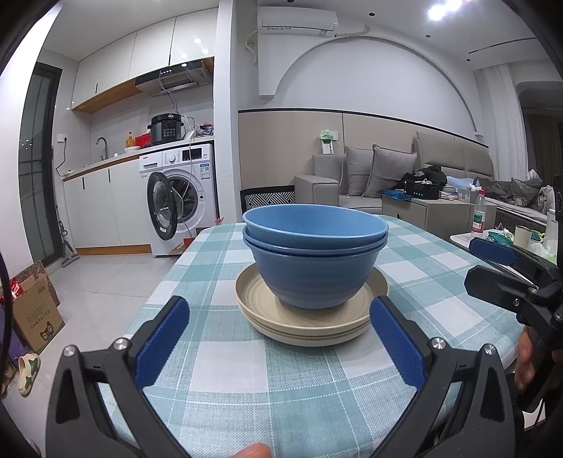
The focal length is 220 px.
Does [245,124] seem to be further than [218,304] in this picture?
Yes

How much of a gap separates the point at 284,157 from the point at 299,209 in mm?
1802

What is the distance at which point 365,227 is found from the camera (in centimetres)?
26.1

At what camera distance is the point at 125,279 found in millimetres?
1226

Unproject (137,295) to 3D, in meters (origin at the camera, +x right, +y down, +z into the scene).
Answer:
(-0.862, 0.368, 1.060)

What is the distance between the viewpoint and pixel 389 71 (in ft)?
5.74

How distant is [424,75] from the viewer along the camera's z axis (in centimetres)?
175.4

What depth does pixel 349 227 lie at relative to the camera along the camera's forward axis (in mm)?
289

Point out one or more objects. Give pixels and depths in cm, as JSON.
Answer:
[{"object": "worktop", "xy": [246, 381], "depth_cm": 16.8}]

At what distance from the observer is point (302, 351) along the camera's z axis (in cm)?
20.6

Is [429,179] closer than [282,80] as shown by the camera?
Yes

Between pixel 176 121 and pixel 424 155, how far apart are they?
2.49 m

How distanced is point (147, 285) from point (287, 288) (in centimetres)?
131.1

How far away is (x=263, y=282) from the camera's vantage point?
312mm

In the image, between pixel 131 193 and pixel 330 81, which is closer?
pixel 131 193

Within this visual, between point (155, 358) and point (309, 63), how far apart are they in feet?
8.15

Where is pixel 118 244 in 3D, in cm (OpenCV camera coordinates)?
(-152.9, 9.7, 161.8)

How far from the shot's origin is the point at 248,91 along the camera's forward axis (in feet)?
5.84
